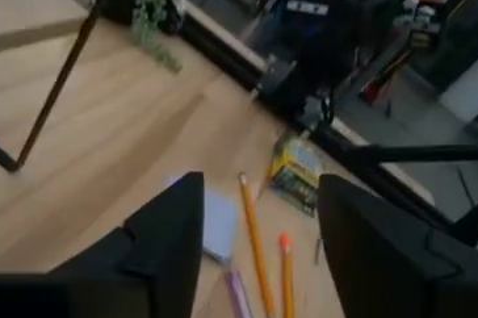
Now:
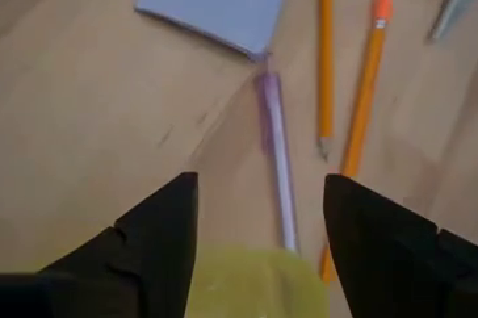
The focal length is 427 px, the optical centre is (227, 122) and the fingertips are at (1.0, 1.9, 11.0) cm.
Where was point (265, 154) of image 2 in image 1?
out of view
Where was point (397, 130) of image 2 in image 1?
[310, 317]
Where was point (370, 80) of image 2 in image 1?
[289, 282]
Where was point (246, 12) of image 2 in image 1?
[216, 234]
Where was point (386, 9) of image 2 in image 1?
[289, 241]
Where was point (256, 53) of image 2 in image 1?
[224, 257]
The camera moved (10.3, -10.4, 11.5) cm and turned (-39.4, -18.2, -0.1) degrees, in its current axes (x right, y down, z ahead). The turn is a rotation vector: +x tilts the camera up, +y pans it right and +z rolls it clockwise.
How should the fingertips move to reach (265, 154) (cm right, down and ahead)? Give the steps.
In image 1: out of view, so can't triangulate
Depth by eye ≈ 23.7 cm
Right of the camera = (x - centre x) · depth / focal length = (265 - 227) · 23.7 / 427 = 2.1 cm
Down from the camera = (y - centre y) · depth / focal length = (154 - 122) · 23.7 / 427 = 1.8 cm
Offset = (right, down, depth) - fingertips = (2.1, 1.8, 23.7) - (1.0, 1.9, 11.0) = (1.1, -0.1, 12.7) cm
Is that point where the fingertips would close? no
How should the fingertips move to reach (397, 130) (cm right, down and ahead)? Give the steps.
In image 1: (310, 317)
Lens distortion: small
Without the rotation = (310, 317) rotated by (39.4, 18.2, 0.1) degrees = (460, 11)
Parallax in y = 11 - 130 = -119 px
Pixels from centre = 11 - 122 = -111 px
Depth = (focal length · move down - pixels from centre · move ahead) / parallax = (427 · (-10.4) - (-111) · 11.5) / (-119) = (-4440.8 - (-1276.5)) / (-119) = -3164.3 / (-119) = 26.6 cm
Right of the camera = (x - centre x) · depth / focal length = (397 - 227) · 26.6 / 427 = 10.6 cm
Down from the camera = (y - centre y) · depth / focal length = (130 - 122) · 26.6 / 427 = 0.5 cm
Offset = (right, down, depth) - fingertips = (10.6, 0.5, 26.6) - (1.0, 1.9, 11.0) = (9.6, -1.4, 15.6) cm
Is that point where the fingertips would close? no
